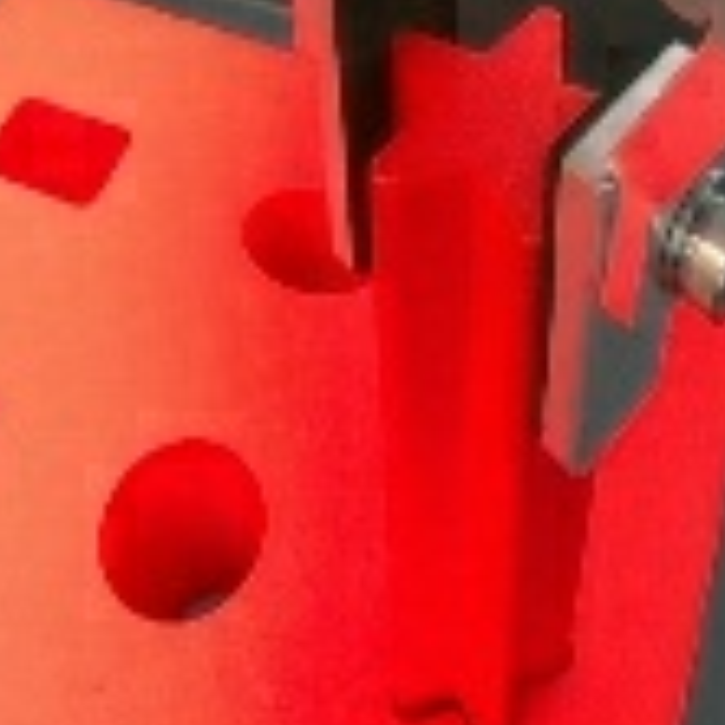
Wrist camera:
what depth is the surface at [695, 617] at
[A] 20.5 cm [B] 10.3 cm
[A] 20.5 cm

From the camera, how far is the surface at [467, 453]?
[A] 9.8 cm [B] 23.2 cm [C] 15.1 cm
[C] 15.1 cm

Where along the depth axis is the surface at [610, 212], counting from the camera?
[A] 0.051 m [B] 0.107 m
[B] 0.107 m

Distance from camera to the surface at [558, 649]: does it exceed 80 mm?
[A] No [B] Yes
[B] Yes

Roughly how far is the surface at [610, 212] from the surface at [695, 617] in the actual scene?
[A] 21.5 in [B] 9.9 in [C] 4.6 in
[C] 4.6 in

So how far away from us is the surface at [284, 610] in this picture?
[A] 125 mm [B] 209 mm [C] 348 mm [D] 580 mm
[B] 209 mm

